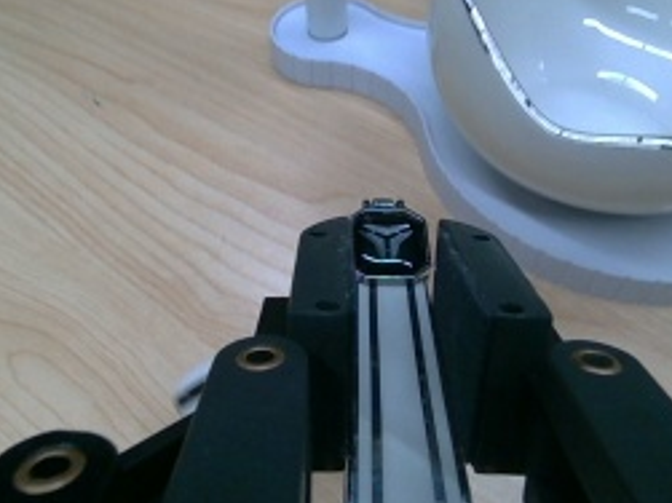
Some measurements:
### Camera-to-bowl at x=665, y=60 range, in inches?
Seen from the camera, the bowl at x=665, y=60 lies at a depth of 8.9 inches.

### Measured from the camera, is the spot at pixel x=544, y=357 farther than the spot at pixel x=670, y=250? Reply YES or NO.
NO

